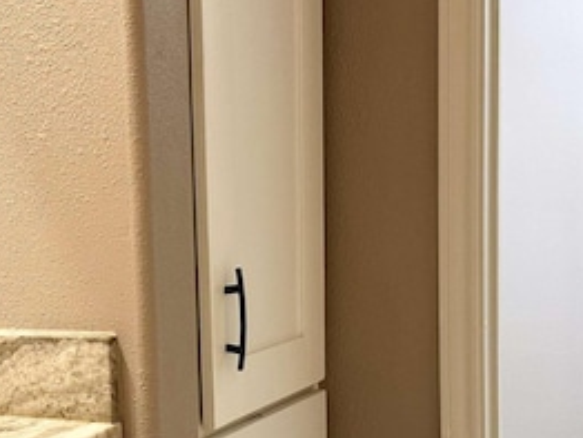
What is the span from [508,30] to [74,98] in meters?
3.12

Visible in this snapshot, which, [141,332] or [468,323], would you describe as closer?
[141,332]

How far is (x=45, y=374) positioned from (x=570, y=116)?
3.15 meters

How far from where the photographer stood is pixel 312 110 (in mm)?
1600

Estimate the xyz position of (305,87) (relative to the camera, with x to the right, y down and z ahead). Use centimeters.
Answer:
(2, -20, 158)

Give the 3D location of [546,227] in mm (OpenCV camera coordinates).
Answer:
(973, 41, 3973)

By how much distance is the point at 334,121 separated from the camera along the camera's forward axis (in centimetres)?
165

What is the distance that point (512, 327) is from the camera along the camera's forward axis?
4031 millimetres

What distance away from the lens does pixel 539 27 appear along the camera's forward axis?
13.1 feet

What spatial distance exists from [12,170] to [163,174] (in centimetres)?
18

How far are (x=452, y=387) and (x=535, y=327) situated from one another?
2525mm

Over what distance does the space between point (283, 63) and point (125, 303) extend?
53 centimetres

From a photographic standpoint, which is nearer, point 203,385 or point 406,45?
point 203,385

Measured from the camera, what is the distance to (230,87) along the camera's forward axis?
1.34m

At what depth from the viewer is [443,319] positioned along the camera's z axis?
5.15ft

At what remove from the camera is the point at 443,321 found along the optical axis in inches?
61.9

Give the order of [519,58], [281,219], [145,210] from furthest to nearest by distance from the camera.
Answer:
[519,58] → [281,219] → [145,210]

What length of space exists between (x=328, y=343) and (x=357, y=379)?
7 centimetres

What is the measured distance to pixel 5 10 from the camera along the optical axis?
3.87 ft

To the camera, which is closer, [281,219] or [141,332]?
[141,332]

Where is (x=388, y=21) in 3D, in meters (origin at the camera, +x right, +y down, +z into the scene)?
(0.15, -0.30, 1.61)

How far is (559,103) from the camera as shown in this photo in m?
3.96

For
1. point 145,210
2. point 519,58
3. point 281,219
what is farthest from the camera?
point 519,58
